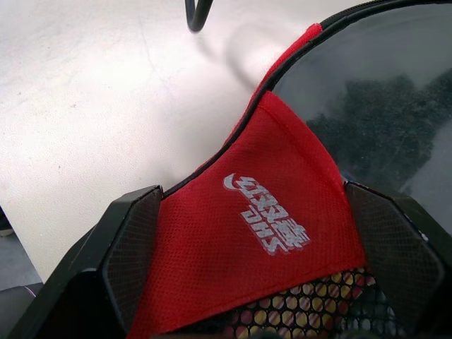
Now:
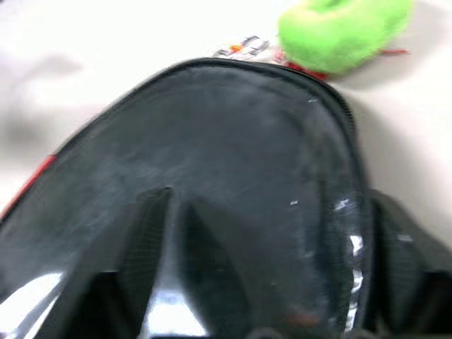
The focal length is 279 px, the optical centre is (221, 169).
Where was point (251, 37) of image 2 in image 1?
out of view
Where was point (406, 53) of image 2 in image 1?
out of view
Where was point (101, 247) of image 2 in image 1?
on the gripper
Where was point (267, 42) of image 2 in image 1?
out of view
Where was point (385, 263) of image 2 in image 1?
on the gripper
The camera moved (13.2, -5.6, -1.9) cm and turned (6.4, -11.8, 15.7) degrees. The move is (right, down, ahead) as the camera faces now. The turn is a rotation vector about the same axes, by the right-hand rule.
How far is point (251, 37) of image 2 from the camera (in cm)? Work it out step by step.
Match in image 1: out of view, so can't triangulate
Estimated depth: about 19.2 cm
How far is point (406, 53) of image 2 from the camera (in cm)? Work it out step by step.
Match in image 1: out of view, so can't triangulate
Estimated depth: about 14.2 cm
